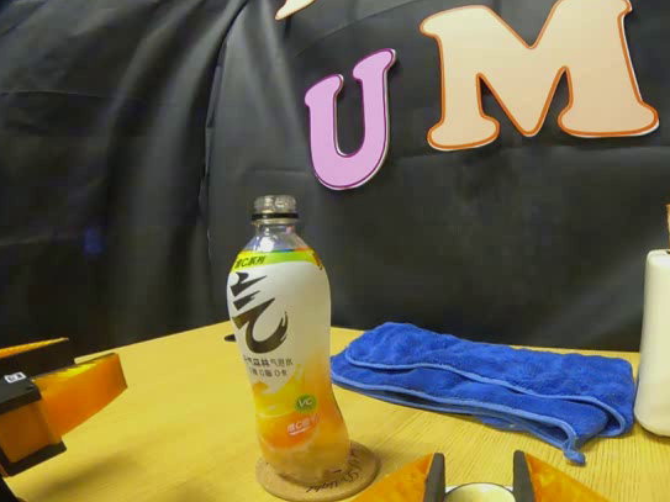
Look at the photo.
- Estimate depth: the point at (612, 269). (Unit: millimetres)
- 493 mm
- Give me the range from the camera to the point at (177, 125). (Unit: millimetres)
- 1119 mm
- For the log: distance between the point at (478, 184) and the point at (347, 479), in millimetres?
- 554 mm
- What depth does the camera see the point at (592, 410) at, in millimetres?
- 264 mm
